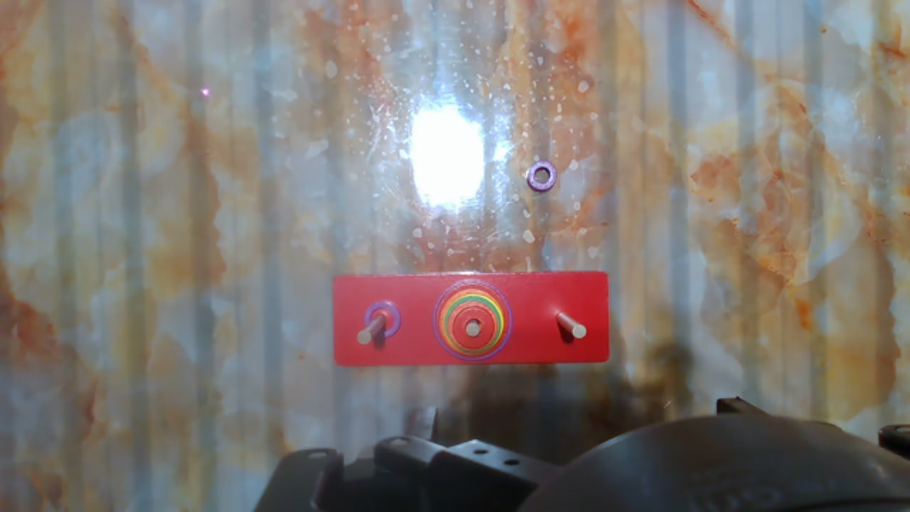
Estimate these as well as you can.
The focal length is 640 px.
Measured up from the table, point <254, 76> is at 0 millimetres.
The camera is 427 millimetres above the table.
